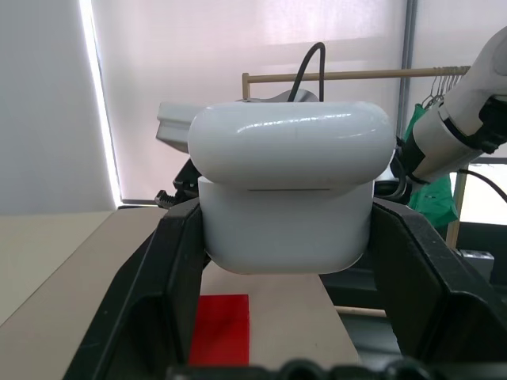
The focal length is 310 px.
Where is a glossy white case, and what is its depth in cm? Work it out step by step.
Location: (289, 186)
Edge pixels: (198, 188), (373, 188)
Size in the image = 373 - 198 = 175 px
Physical size ~ 4.8 cm
Depth = focal length * physical size / size in the image = 310 * 4.8 / 175 = 8.5 cm
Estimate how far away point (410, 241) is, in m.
0.069
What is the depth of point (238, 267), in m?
0.093
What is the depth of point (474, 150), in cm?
28.3
